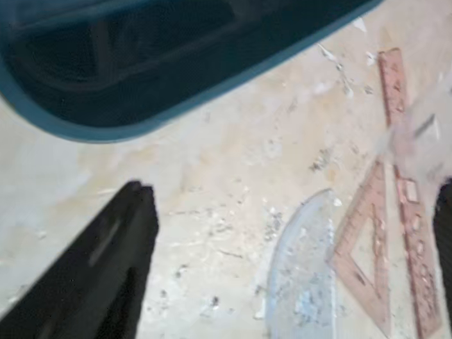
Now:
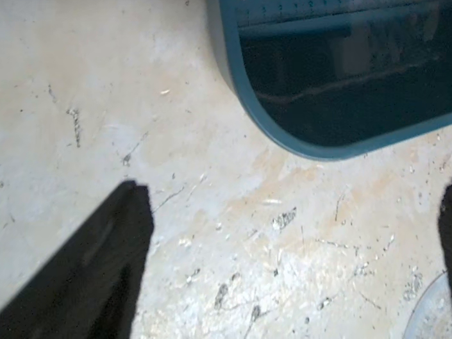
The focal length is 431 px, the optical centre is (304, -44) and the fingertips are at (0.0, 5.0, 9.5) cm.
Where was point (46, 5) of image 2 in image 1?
out of view
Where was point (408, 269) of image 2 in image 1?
[266, 212]
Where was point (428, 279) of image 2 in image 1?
[288, 215]
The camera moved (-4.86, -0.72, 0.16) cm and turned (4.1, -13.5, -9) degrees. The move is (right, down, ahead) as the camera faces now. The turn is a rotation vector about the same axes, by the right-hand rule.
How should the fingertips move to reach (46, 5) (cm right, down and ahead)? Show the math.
Match in image 1: out of view, so can't triangulate
Depth by eye ≈ 19.8 cm
Right of the camera ≈ -11.8 cm
Down from the camera ≈ 2.1 cm
From the fingertips = (right, down, depth) − fingertips = (-11.8, 2.1, 19.8) − (0.0, 5.0, 9.5) = (-11.8, -2.9, 10.3) cm
Between the fingers? no
